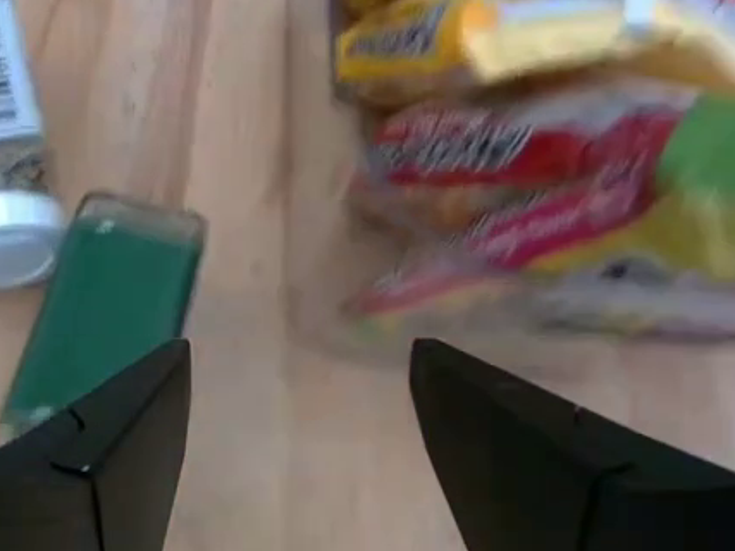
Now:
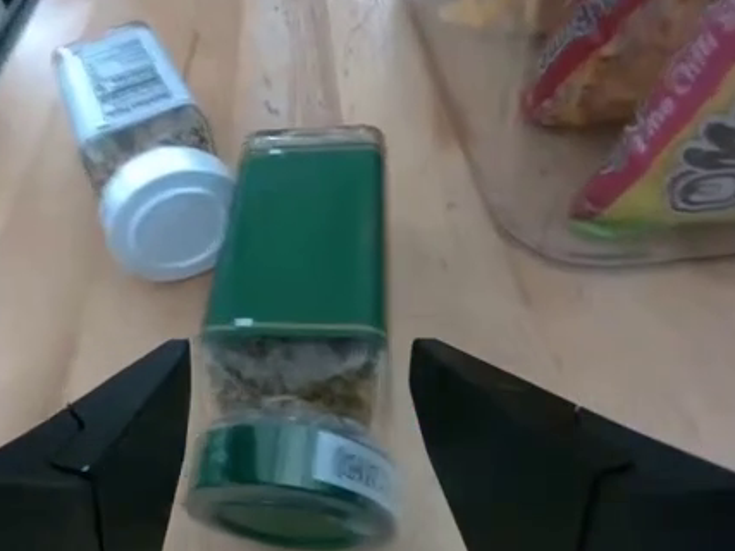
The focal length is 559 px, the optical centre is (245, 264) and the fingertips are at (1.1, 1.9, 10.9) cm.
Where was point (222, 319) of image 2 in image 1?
[25, 404]
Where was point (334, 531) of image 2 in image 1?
out of view
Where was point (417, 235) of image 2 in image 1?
[221, 291]
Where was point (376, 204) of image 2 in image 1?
[182, 297]
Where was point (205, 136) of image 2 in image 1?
[45, 168]
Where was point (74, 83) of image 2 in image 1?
out of view
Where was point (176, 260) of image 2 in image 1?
out of view
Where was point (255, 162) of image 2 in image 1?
[87, 233]
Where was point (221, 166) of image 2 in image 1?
[56, 209]
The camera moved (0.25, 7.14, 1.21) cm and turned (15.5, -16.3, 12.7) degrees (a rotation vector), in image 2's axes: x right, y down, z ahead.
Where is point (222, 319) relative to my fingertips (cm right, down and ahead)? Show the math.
Same point in image 1: (25, 404)
Lens distortion: small
Without the rotation = (25, 404) rotated by (-15.5, 16.3, -12.7) degrees = (233, 597)
Parallax in y = 597 - 319 = 278 px
Pixels from centre = 597 - 264 = 333 px
Depth = (focal length × move down - pixels from centre × move ahead) / parallax = (559 × 7.14 - 333 × 1.21) / 278 = (3991.26 - 402.93) / 278 = 3588.33 / 278 = 12.9 cm
Right of the camera = (x - centre x) × depth / focal length = (222 - 245) × 12.9 / 559 = -0.5 cm
Down from the camera = (y - centre y) × depth / focal length = (319 - 264) × 12.9 / 559 = 1.3 cm
Offset = (right, down, depth) - fingertips = (-0.5, 1.3, 12.9) - (1.1, 1.9, 10.9) = (-1.6, -0.6, 2.0) cm
Is that point where the fingertips would close? no
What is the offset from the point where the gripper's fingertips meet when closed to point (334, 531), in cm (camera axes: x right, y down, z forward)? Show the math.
Same point in image 1: out of view, so can't triangulate
Depth ≈ 11.2 cm
Right of the camera = (x - centre x) × depth / focal length = (334 - 245) × 11.2 / 559 = 1.8 cm
Down from the camera = (y - centre y) × depth / focal length = (531 - 264) × 11.2 / 559 = 5.3 cm
Offset = (right, down, depth) - fingertips = (1.8, 5.3, 11.2) - (1.1, 1.9, 10.9) = (0.7, 3.4, 0.3) cm
Is that point where the fingertips would close? no
